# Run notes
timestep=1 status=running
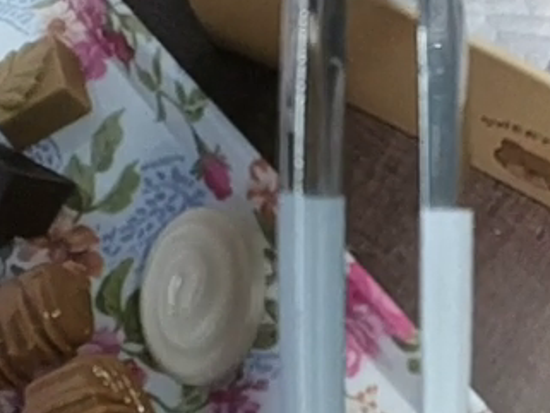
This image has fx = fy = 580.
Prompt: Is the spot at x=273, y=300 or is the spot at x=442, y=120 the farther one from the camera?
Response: The spot at x=273, y=300.

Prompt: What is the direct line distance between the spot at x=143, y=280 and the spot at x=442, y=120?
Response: 82 mm.

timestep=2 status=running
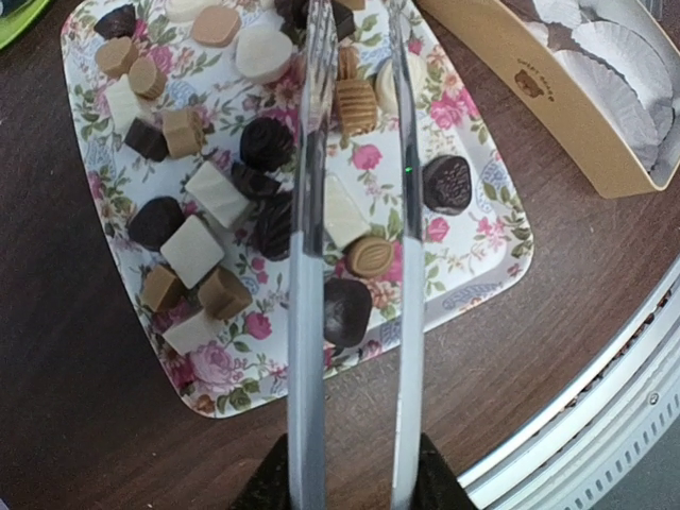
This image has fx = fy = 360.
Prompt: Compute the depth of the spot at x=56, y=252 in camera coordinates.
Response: 183 mm.

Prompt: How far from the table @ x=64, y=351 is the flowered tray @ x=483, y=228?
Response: 280 mm.

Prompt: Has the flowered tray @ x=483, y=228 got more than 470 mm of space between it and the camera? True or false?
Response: False.

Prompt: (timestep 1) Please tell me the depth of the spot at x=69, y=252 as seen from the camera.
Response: 134 mm.

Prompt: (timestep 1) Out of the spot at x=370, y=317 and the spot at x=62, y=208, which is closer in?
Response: The spot at x=370, y=317.

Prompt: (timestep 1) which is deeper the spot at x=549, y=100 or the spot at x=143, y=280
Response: The spot at x=143, y=280.

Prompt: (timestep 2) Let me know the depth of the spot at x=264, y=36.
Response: 162 mm.

